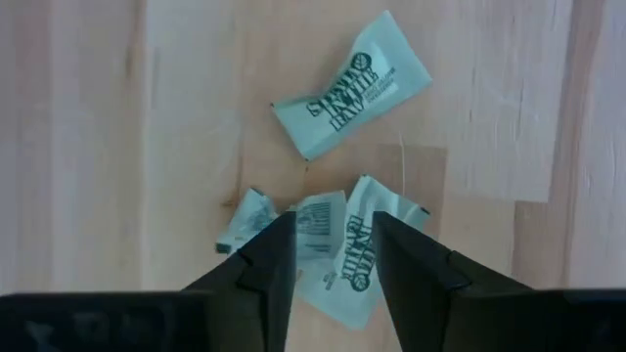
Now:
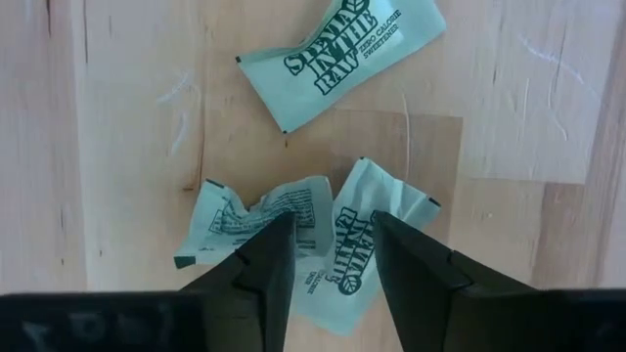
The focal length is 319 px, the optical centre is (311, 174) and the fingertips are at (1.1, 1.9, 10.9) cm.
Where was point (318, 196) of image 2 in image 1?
[332, 209]
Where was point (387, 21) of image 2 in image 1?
[385, 75]
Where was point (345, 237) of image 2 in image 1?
[354, 240]
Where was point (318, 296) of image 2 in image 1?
[333, 292]
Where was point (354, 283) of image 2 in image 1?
[364, 280]
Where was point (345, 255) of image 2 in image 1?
[355, 256]
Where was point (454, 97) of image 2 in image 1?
[439, 132]
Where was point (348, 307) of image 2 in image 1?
[360, 302]
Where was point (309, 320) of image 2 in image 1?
[326, 314]
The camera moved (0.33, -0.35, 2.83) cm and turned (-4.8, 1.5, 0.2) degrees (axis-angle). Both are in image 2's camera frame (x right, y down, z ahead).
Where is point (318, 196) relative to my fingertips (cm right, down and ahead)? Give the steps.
In image 1: (332, 209)
Lens distortion: small
Corrected for the turn = (332, 209) rotated by (4.8, -1.5, -0.2) degrees = (324, 182)
Disparity in y = 182 - 196 = -14 px
Pixels from centre = 182 - 174 = 8 px
Depth = (focal length * move down - pixels from centre * move ahead) / disparity = (319 * (-0.35) - 8 * 2.83) / (-14) = (-111.65 - 22.64) / (-14) = -134.29 / (-14) = 9.6 cm
Right of the camera = (x - centre x) * depth / focal length = (318 - 311) * 9.6 / 319 = 0.2 cm
Down from the camera = (y - centre y) * depth / focal length = (196 - 174) * 9.6 / 319 = 0.7 cm
Offset = (right, down, depth) - fingertips = (0.2, 0.7, 9.6) - (1.1, 1.9, 10.9) = (-0.9, -1.2, -1.3) cm
If I closed now, would that point be between the fingertips? maybe
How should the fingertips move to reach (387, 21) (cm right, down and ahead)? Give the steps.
In image 1: (385, 75)
Lens distortion: small
Corrected for the turn = (385, 75) rotated by (4.8, -1.5, -0.2) degrees = (378, 45)
Disparity in y = 45 - 21 = 24 px
Pixels from centre = 45 - 174 = -129 px
Depth = (focal length * move down - pixels from centre * move ahead) / disparity = (319 * (-0.35) - (-129) * 2.83) / 24 = (-111.65 - (-365.07)) / 24 = 253.42 / 24 = 10.6 cm
Right of the camera = (x - centre x) * depth / focal length = (387 - 311) * 10.6 / 319 = 2.5 cm
Down from the camera = (y - centre y) * depth / focal length = (21 - 174) * 10.6 / 319 = -5.1 cm
Offset = (right, down, depth) - fingertips = (2.5, -5.1, 10.6) - (1.1, 1.9, 10.9) = (1.4, -7.0, -0.3) cm
If I closed now, would that point be between the fingertips? no
